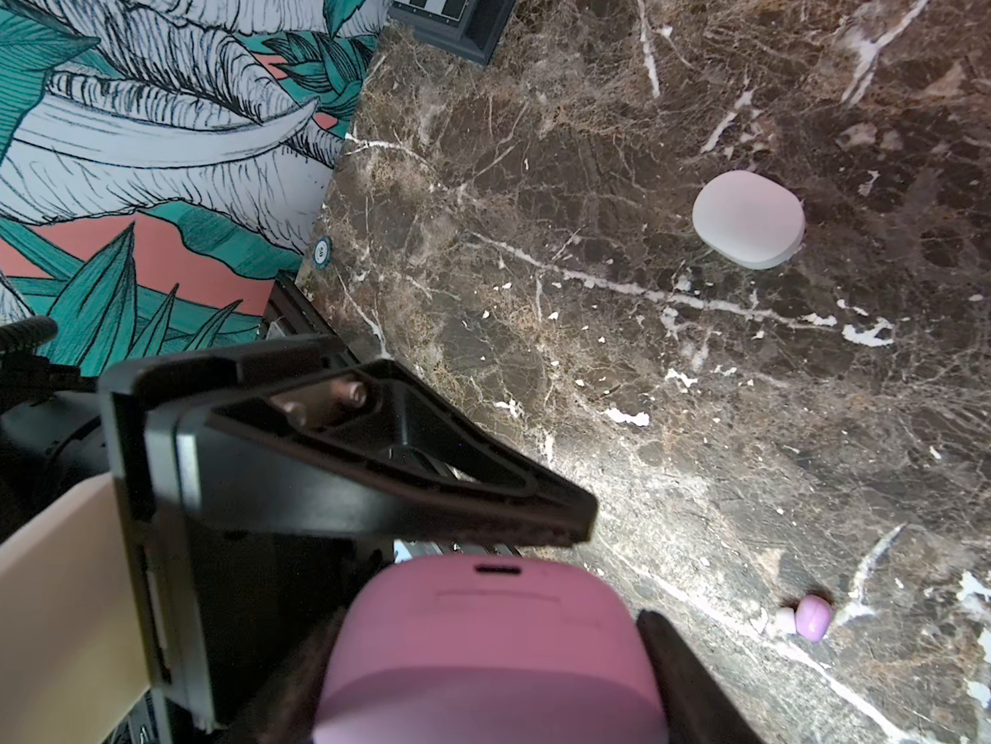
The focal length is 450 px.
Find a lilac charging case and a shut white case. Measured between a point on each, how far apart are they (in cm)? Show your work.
Lilac charging case: pixel (487, 658), depth ≈ 6.8 cm
Shut white case: pixel (748, 218), depth ≈ 25.1 cm
Difference across the image ≈ 19.3 cm
Depth difference = 25.1 - 6.8 = 18.3 cm
Distance = √(difference across the image² + depth difference²) = √(19.3² + 18.3²) = 26.6 cm
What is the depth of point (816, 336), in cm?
24.9
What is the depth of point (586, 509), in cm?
9.2
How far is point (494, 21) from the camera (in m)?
0.396
